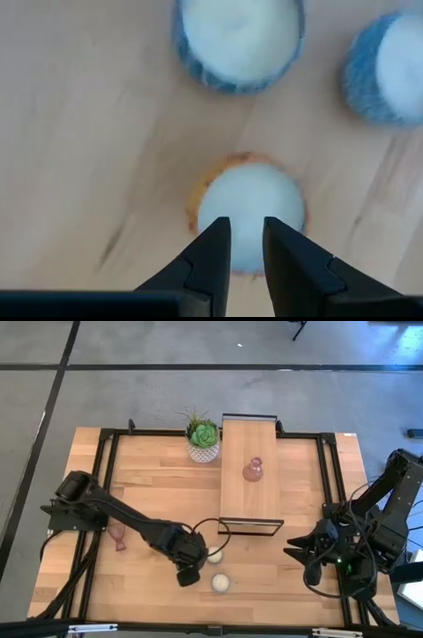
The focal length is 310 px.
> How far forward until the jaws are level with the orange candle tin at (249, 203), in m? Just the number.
0.035
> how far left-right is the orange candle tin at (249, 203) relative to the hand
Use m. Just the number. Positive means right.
0.005
